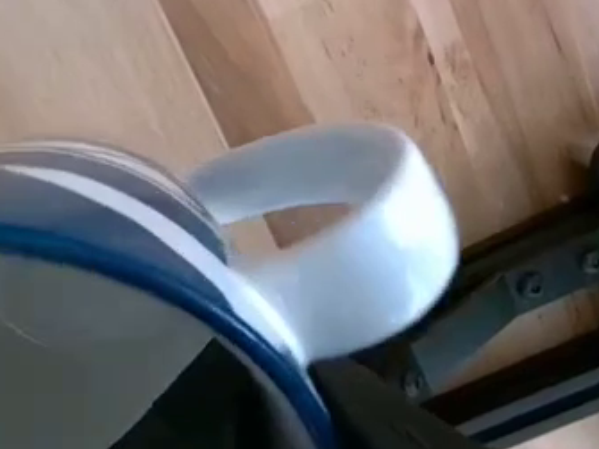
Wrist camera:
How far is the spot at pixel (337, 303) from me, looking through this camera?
9.7 cm

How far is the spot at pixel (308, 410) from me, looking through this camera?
7.3 cm

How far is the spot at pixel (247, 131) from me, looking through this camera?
20.4 cm

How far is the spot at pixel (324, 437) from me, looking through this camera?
7.5 cm

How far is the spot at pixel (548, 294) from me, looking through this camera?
20.8 cm

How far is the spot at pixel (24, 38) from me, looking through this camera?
18.1 cm

